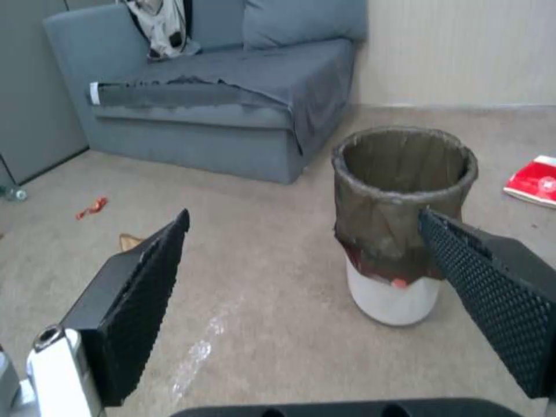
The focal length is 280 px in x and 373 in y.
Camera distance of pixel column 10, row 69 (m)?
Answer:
about 1.371 meters
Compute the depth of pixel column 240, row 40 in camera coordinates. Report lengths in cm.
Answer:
about 166.7 centimeters
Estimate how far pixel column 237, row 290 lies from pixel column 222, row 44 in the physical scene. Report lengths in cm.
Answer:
about 139.0 centimeters
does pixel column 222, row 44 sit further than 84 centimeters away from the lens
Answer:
yes
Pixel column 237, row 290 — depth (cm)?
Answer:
about 71.8 centimeters
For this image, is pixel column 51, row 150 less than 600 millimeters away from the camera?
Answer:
no
